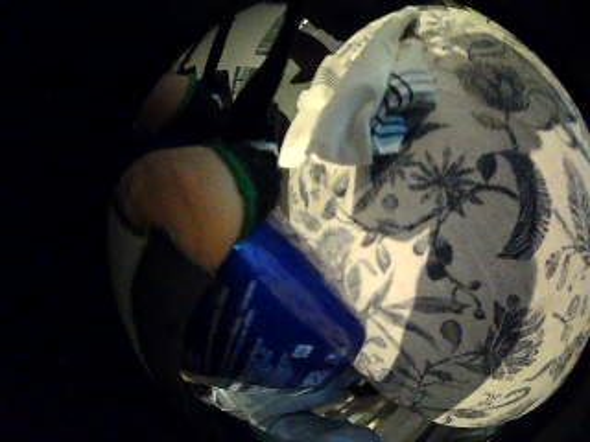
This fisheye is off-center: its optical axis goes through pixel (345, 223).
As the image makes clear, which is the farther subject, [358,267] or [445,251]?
[358,267]

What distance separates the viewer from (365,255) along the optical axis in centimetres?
17.5

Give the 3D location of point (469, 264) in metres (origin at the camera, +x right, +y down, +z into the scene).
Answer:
(0.092, 0.031, 0.085)

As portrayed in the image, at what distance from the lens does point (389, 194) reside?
14.5 centimetres

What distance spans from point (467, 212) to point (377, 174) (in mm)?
101

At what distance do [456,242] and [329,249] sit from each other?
0.609 feet

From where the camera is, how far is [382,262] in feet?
0.50

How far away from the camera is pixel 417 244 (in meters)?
0.12

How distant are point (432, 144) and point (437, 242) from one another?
0.272ft

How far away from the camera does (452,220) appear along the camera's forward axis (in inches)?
3.81

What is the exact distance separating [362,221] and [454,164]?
0.12 metres

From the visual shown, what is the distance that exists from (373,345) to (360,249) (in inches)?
5.42

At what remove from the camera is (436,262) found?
10.7 centimetres

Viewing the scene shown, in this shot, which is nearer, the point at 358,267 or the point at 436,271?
the point at 436,271

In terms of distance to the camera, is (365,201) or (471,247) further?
(365,201)

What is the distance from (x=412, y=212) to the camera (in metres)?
0.13

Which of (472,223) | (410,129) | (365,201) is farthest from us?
(365,201)

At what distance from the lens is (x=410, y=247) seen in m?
0.13

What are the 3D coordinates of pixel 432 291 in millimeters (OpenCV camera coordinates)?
(74, 59, 107)

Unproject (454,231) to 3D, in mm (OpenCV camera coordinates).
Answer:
(83, 6, 96)

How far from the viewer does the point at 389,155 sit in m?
0.14

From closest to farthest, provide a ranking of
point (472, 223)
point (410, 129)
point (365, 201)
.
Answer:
point (472, 223) < point (410, 129) < point (365, 201)

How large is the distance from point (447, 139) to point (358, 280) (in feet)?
0.60
